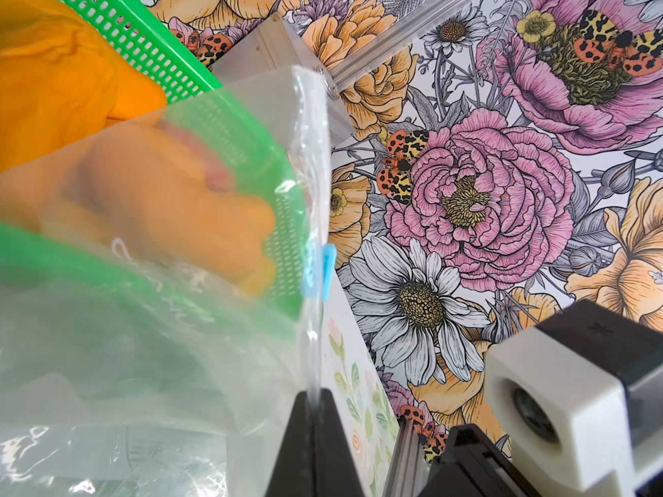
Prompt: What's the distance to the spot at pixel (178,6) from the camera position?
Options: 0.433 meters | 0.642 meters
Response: 0.433 meters

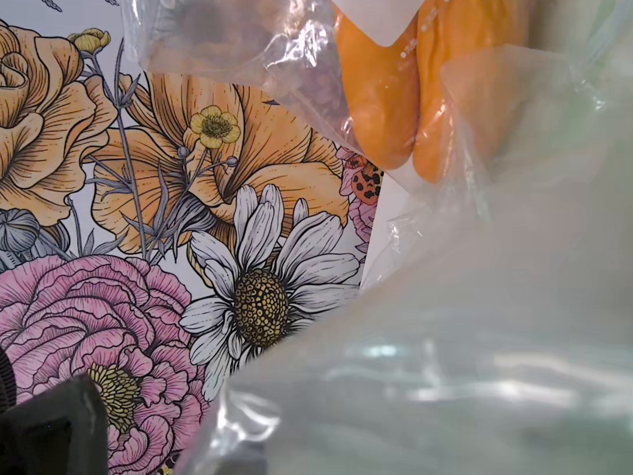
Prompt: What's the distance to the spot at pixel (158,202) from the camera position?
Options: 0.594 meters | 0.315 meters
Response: 0.594 meters

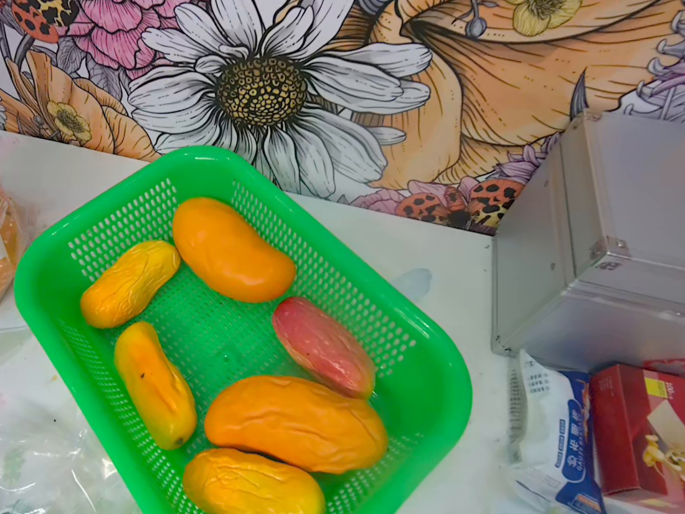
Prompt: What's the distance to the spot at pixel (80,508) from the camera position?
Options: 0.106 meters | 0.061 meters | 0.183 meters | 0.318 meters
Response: 0.318 meters

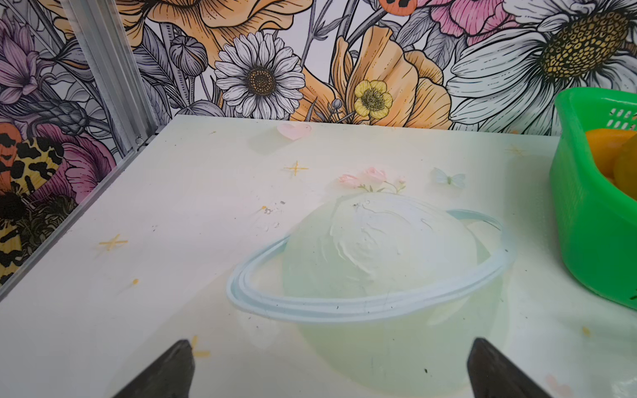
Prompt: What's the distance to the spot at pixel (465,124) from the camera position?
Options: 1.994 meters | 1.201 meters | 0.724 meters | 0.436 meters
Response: 0.436 meters

